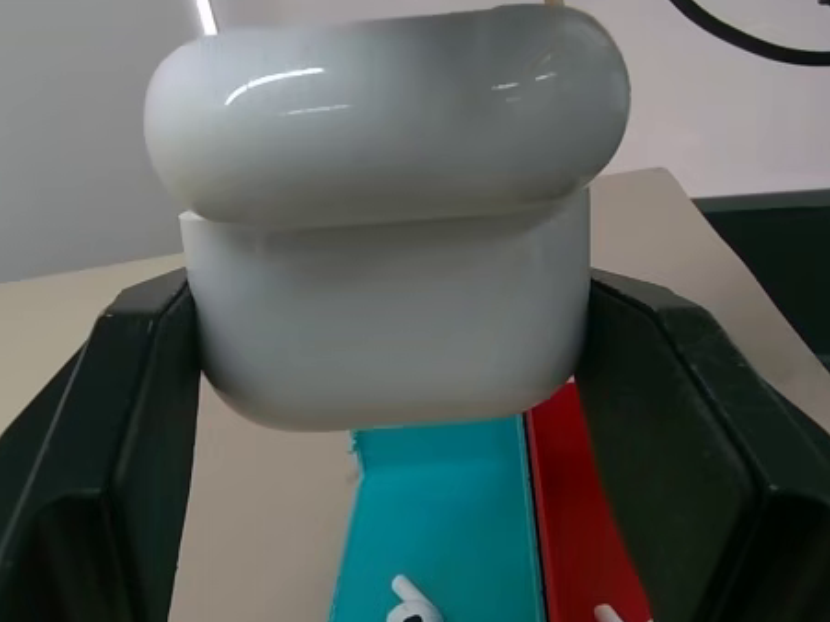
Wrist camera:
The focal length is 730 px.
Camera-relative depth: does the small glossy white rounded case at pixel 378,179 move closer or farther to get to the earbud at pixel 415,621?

farther

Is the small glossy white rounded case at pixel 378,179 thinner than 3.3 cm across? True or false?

false

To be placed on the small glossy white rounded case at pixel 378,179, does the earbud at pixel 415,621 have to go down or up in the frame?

up

